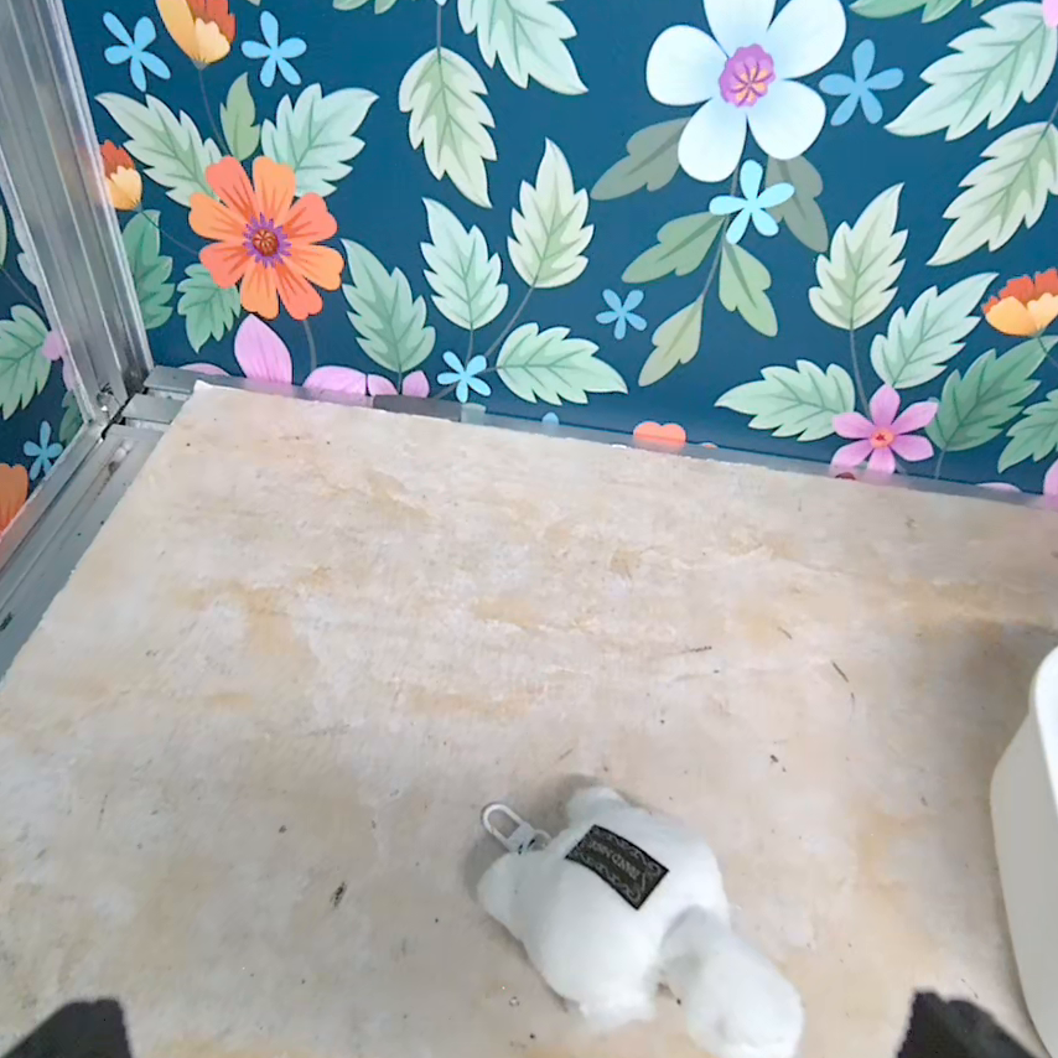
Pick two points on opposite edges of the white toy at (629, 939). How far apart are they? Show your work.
Real size: about 6.4 cm
Edge pixels: (561, 998), (719, 864)
Size in pixels = sqrt((719 - 561)^2 + (998 - 864)^2) = 207 px
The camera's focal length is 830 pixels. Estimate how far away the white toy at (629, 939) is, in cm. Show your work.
Depth = focal length * real size / size in pixels = 830 * 6.4 / 207 = 25.7 cm
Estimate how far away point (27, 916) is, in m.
0.287
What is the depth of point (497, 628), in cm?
38.4
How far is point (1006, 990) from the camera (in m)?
0.289
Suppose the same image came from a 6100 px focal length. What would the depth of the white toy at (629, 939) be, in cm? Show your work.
Depth = focal length * real size / size in pixels = 6100 * 6.4 / 207 = 188.6 cm
